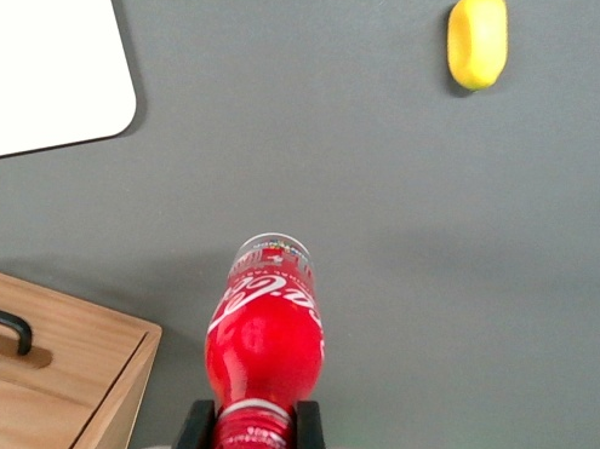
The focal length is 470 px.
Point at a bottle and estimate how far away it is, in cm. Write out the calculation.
Position in the image: (266, 333)
Edge pixels: (209, 376), (318, 376)
Apparent size = 318 − 209 = 109 px
Real size ≈ 4.4 cm
Distance = focal length × real size / apparent size = 470 × 4.4 / 109 = 19.0 cm
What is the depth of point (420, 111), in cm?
47.0
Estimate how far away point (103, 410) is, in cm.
39.6
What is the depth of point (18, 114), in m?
0.470
